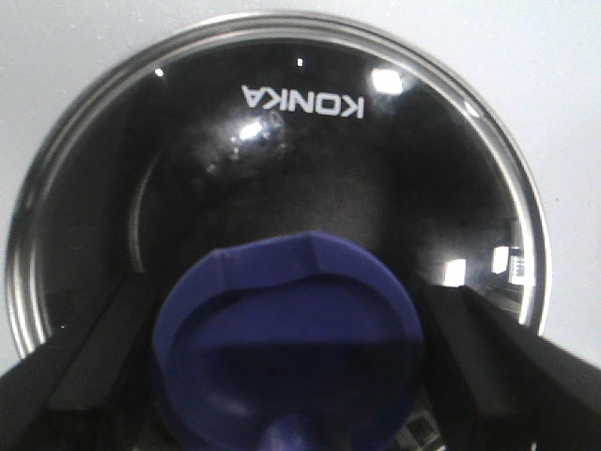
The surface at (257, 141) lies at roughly 19.1 centimeters from the camera.
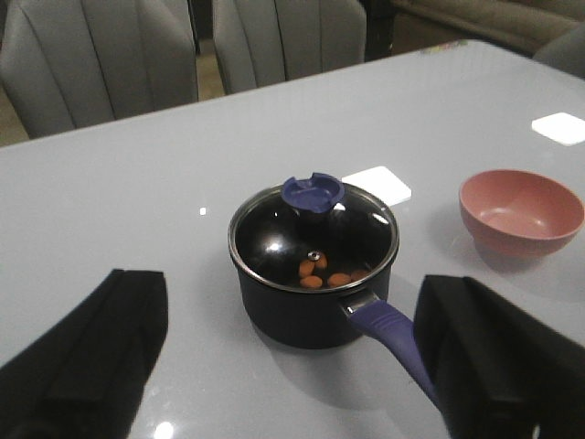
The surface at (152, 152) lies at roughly 78.5 centimeters from the camera.
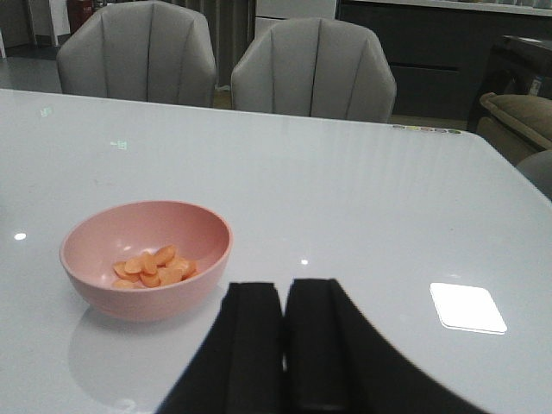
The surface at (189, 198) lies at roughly 55.2 centimeters from the camera.
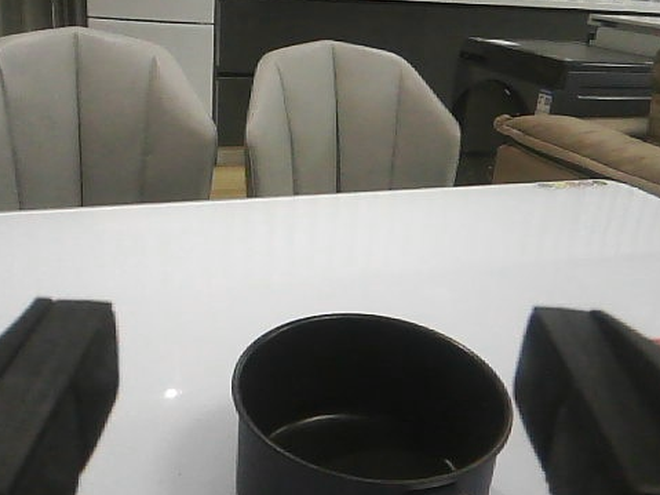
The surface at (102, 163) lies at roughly 128.9 centimeters from the camera.
